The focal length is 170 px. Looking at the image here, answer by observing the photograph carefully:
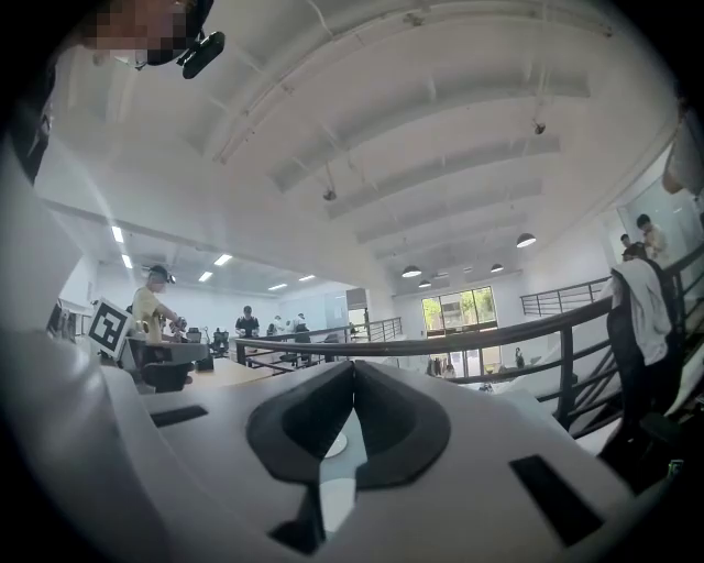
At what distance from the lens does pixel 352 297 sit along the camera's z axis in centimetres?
595.4

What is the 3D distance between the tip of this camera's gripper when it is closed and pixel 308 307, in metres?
6.474

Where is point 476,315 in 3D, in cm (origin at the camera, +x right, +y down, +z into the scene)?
(506.5, 144.9, 592.9)

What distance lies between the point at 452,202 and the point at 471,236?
165.4cm

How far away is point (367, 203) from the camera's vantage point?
11.799 ft

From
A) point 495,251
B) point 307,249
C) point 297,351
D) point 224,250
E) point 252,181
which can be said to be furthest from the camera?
point 495,251

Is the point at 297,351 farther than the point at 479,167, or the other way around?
the point at 479,167

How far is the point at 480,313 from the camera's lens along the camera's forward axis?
5.891 m

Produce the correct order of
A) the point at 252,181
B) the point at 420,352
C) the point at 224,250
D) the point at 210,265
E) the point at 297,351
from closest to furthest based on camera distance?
the point at 420,352, the point at 297,351, the point at 224,250, the point at 252,181, the point at 210,265

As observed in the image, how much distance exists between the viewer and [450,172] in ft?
8.736

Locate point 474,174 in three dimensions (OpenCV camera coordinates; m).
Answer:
(2.582, -2.280, 2.763)

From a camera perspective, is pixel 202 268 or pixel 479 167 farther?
pixel 202 268

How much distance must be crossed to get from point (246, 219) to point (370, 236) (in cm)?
349.8

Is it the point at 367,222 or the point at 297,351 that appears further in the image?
the point at 367,222

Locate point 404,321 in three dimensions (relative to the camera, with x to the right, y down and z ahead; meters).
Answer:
(2.092, 1.751, 6.745)

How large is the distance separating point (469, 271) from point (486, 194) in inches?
130.06

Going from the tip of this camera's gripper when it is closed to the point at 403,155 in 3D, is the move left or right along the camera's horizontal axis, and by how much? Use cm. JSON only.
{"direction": "right", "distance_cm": 87.6}

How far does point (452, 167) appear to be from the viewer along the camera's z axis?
103.39 inches

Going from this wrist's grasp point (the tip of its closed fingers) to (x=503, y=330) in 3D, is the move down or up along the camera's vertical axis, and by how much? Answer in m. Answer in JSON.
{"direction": "down", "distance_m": 0.192}

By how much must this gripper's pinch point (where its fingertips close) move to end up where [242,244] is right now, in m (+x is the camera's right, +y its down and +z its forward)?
(-1.643, -0.577, 2.055)

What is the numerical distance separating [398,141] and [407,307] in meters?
5.896

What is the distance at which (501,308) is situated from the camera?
547.7cm

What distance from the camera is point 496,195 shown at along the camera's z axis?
3.243 m

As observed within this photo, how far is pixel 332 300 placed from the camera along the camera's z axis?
6.010m

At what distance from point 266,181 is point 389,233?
3437 mm

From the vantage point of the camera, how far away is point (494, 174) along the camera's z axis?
2.653m

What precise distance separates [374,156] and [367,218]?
1874 mm
